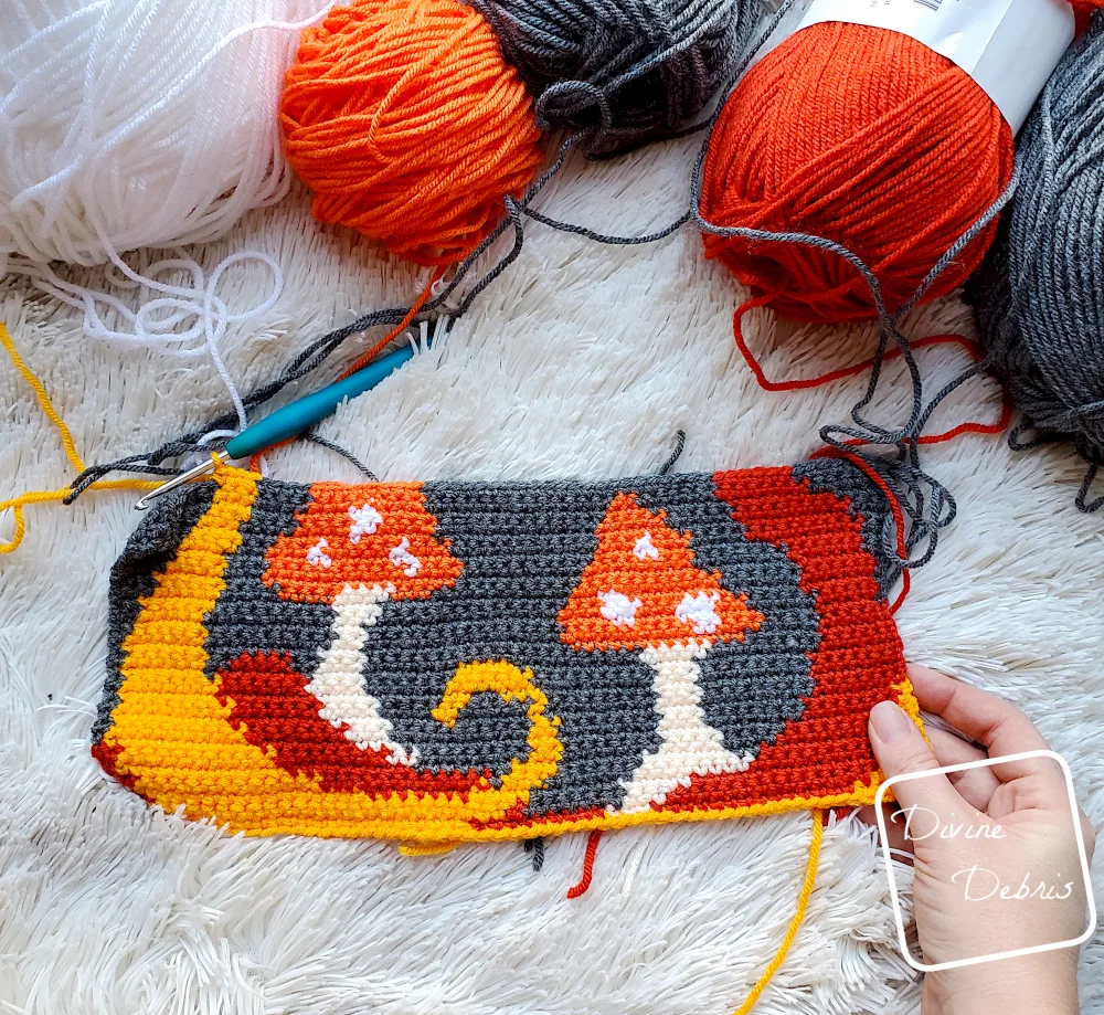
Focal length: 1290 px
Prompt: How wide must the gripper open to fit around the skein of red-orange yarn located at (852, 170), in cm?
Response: 12.5 cm

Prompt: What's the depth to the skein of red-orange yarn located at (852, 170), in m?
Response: 0.499 m

